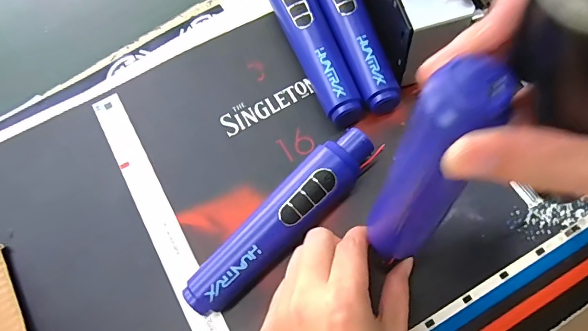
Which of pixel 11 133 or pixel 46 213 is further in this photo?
pixel 11 133

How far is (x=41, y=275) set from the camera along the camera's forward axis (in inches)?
13.39

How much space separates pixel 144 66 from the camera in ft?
1.336

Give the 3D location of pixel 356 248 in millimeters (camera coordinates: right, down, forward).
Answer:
(39, 52, 256)

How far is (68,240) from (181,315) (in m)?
0.113

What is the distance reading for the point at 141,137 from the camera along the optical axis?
0.379 m

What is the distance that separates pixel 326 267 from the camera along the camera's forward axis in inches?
9.86

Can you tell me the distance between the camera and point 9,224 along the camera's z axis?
0.359 metres

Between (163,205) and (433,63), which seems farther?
(163,205)

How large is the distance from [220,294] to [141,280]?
7.5 cm

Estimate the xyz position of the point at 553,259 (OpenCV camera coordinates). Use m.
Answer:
(0.186, 0.067, 0.282)

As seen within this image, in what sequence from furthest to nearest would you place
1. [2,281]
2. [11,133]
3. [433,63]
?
[11,133] → [2,281] → [433,63]

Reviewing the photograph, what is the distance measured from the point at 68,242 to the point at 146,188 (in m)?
0.071

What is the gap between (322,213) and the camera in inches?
12.00

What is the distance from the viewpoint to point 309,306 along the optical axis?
232 millimetres

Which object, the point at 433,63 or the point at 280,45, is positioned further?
the point at 280,45

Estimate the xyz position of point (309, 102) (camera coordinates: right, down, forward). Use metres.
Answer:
(0.015, -0.055, 0.371)

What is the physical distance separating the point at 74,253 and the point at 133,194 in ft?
0.203

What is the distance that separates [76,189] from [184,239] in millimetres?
104

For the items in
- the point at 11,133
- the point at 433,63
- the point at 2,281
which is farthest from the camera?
the point at 11,133

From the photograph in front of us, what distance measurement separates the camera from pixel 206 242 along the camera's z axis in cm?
33.8

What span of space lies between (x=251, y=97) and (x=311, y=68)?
0.061m

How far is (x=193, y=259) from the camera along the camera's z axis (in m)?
0.334
